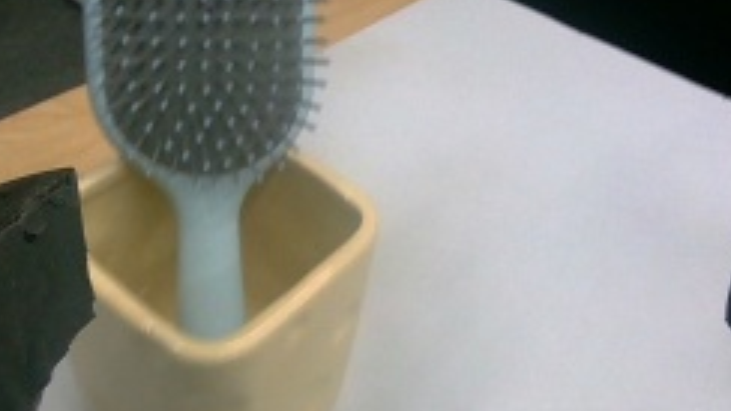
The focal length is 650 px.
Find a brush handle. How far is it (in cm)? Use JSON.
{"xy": [208, 199], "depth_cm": 21.1}
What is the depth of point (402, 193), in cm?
38.0
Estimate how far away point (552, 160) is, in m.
0.420
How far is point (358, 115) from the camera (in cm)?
43.0
